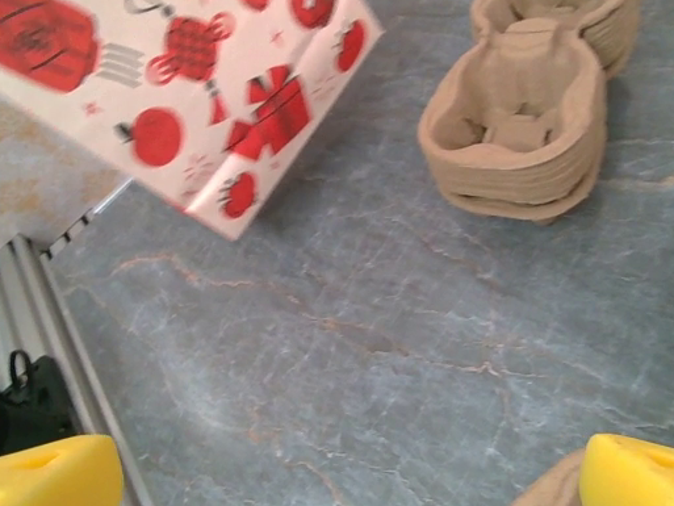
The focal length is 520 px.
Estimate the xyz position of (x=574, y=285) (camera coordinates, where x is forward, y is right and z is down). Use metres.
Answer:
(0.337, 0.159, 0.022)

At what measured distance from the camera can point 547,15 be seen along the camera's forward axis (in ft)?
1.28

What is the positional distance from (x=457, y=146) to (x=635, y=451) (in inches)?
11.29

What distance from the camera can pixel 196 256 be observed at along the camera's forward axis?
498mm

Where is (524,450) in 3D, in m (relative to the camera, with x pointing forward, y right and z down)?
(0.302, 0.113, 0.118)

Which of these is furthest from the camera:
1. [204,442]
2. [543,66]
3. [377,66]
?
[377,66]

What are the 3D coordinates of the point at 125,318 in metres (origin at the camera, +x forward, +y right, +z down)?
(0.495, -0.203, 0.063)

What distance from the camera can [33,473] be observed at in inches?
2.92

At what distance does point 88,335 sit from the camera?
1.656ft

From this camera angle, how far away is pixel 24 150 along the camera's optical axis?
1.951ft

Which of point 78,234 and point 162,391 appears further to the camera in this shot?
point 78,234

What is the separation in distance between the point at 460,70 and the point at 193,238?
11.78 inches

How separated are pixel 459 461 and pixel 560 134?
20.7cm

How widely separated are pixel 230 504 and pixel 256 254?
0.21 meters

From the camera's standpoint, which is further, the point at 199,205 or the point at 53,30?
the point at 199,205

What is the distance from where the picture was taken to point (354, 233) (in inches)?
17.09

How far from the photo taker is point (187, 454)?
39.5cm

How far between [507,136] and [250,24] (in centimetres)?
19.2

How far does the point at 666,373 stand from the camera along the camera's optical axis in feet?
0.95

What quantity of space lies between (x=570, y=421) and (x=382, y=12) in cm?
46.1

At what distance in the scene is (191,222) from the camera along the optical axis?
525 mm

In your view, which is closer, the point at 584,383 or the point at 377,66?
the point at 584,383

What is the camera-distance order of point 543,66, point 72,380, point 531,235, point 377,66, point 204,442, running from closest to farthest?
1. point 543,66
2. point 531,235
3. point 204,442
4. point 72,380
5. point 377,66
